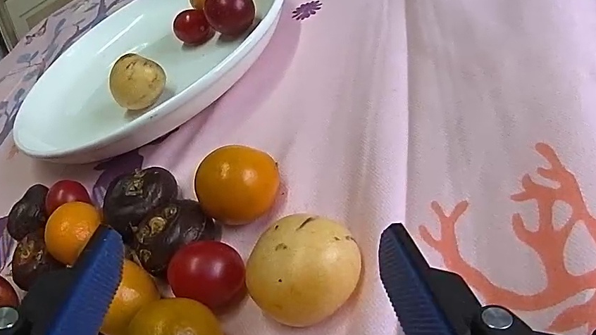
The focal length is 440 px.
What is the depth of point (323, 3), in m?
0.333
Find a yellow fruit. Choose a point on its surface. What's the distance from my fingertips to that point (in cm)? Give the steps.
Where the fingertips would meet: pixel (255, 239), depth ≈ 12.9 cm
Yellow fruit: pixel (303, 279), depth ≈ 13.9 cm
Ahead = object depth - fingertip depth = 13.9 - 12.9 = 1.0 cm
Right of the fingertips ≈ 1.6 cm
Down from the fingertips ≈ 1.7 cm
Distance = sqrt(ahead^2 + right^2 + down^2) = sqrt(1.0^2 + 1.6^2 + 1.7^2) = 2.5 cm
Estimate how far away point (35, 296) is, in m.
0.080
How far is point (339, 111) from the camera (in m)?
0.232
